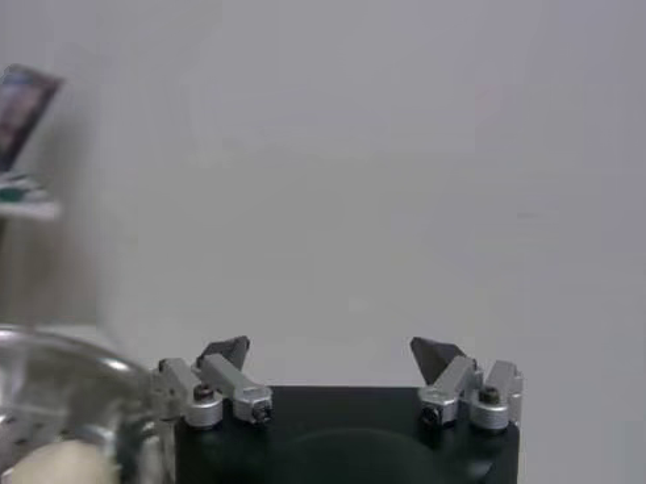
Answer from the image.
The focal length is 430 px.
<question>checking depth order, the point at (371, 357) or the point at (112, 275) nearer the camera?</question>
<answer>I'd say the point at (371, 357).</answer>
<question>camera to the point at (490, 63) distance pls
I need it in millimetres.</question>
<answer>The camera is 433mm from the point at (490, 63).</answer>
<question>Let me know the depth of the baozi seen at (66, 463). I need it in millimetres.</question>
<answer>The camera is 292mm from the baozi seen at (66, 463).</answer>
<question>What's the as-the-crow-flies distance from the point at (371, 357) to the baozi seen at (66, 463) (millimetres)?</question>
<answer>Somewhere around 306mm.</answer>
<question>Quick one: the point at (579, 433) nearer the lens than the point at (501, 240)? Reply YES or NO.</question>
<answer>YES.</answer>
<question>what depth is the point at (7, 370) at
I need it in millimetres.</question>
<answer>Somewhere near 379mm.</answer>
<question>Estimate the true distance between the point at (490, 63) and the point at (544, 122). I need it in millimetres.</question>
<answer>About 88mm.</answer>
